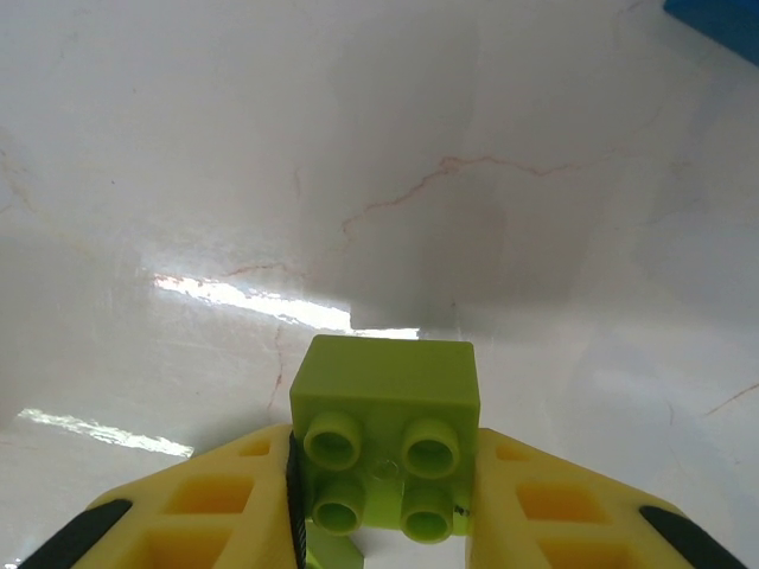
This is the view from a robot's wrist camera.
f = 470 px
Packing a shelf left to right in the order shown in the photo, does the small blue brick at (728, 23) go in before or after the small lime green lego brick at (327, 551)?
after

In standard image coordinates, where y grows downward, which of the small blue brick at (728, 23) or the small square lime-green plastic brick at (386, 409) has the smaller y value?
the small blue brick

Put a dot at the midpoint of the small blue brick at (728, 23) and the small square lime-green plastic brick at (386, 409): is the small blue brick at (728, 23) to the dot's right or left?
right

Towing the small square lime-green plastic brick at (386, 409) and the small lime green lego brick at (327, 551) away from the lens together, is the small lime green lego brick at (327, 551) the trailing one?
no

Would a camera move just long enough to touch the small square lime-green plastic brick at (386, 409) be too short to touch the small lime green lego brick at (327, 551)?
yes

